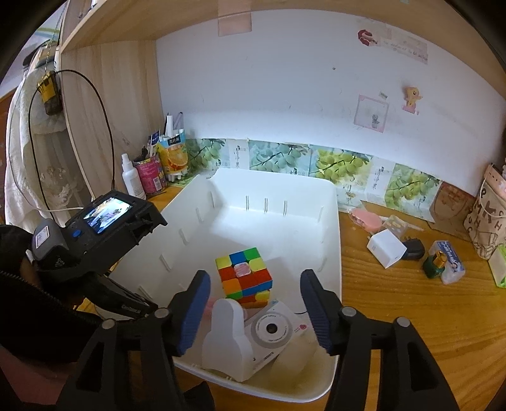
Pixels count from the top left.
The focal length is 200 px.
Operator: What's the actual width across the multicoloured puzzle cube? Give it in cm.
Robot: 5.4 cm
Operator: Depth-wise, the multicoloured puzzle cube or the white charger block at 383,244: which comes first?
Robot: the multicoloured puzzle cube
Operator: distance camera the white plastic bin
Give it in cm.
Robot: 37.8 cm
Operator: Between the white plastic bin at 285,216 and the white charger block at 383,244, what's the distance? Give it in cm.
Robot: 19.3 cm
